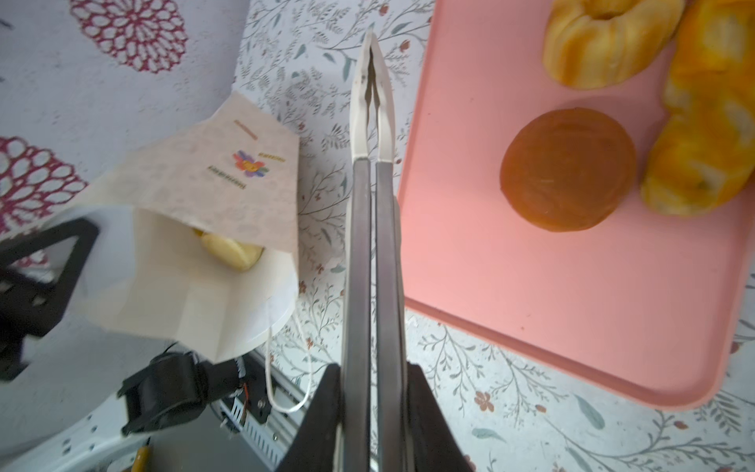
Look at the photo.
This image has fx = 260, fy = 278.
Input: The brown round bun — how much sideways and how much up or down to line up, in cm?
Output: Right 14.9cm / up 4.2cm
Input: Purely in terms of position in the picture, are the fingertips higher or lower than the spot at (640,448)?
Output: Higher
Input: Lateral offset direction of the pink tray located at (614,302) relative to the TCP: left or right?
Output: Right
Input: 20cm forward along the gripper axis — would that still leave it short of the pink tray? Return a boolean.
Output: False
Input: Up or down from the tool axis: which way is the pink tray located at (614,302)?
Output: Down
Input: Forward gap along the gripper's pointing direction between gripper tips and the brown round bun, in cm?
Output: 13.6cm
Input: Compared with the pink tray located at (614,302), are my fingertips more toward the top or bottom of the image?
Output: Bottom
